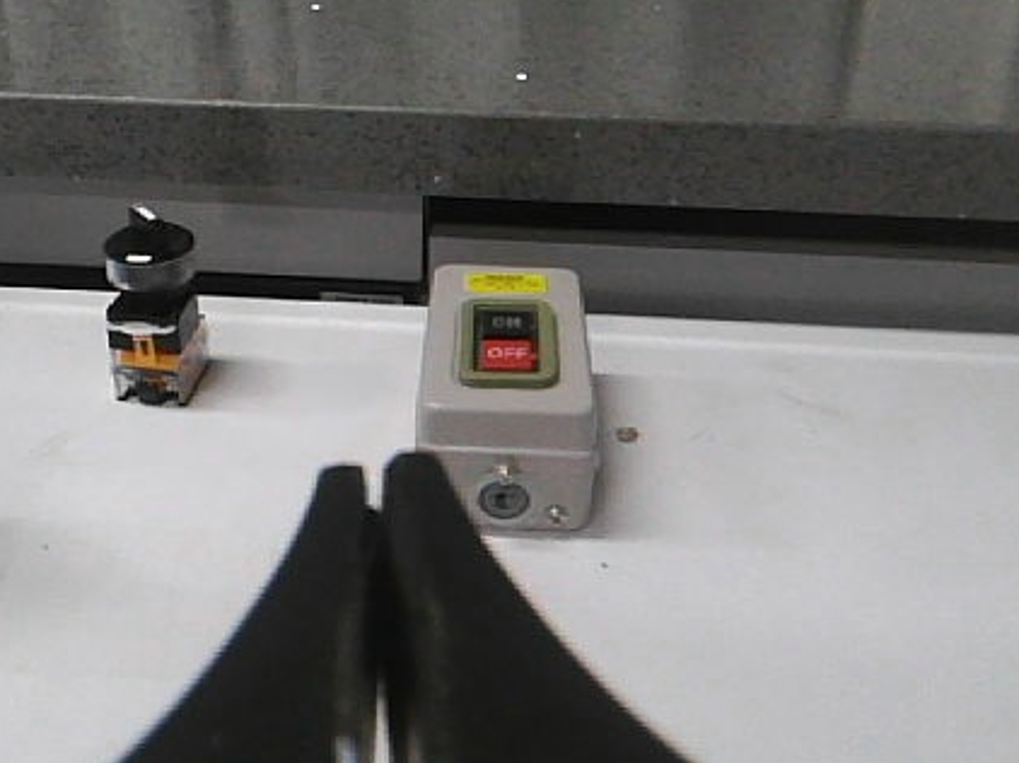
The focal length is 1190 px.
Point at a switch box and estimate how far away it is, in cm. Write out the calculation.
Location: (508, 399)
Endpoints: (418, 398), (592, 398)
Span in the image = 592 - 418 = 174 px
Actual span ~ 5.6 cm
Depth = focal length * actual span / span in the image = 1190 * 5.6 / 174 = 38.3 cm
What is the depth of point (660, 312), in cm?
53.9
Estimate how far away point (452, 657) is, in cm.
7.8
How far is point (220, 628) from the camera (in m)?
0.362
